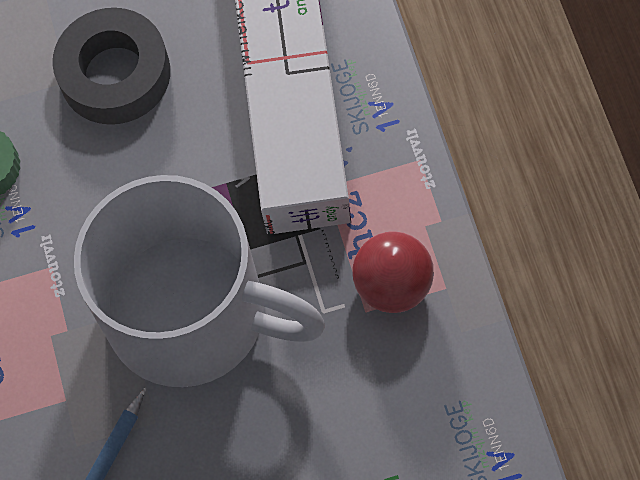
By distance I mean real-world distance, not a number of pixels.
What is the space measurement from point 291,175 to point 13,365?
0.17 metres

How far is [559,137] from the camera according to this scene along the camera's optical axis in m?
1.81

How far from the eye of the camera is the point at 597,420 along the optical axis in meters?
1.69

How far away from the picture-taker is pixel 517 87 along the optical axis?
1.84 m

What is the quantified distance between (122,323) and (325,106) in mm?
149

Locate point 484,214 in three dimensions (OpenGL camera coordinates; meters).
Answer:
(0.183, 0.028, -1.785)

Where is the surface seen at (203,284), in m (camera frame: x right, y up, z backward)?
(-0.058, -0.022, -0.806)

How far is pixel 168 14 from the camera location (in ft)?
2.85

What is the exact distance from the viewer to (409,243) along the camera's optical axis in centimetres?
77.3

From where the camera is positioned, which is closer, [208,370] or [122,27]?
[208,370]

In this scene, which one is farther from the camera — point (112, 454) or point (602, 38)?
point (602, 38)

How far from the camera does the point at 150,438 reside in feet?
2.57

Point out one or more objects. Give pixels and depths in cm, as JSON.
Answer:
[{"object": "ball", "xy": [393, 272], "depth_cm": 76.6}]

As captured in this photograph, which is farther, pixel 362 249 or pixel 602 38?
pixel 602 38

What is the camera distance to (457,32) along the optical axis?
6.142ft

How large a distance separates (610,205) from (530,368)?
0.21 meters

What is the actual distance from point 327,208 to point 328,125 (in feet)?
0.14

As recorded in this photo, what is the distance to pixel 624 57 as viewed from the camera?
1.67 metres
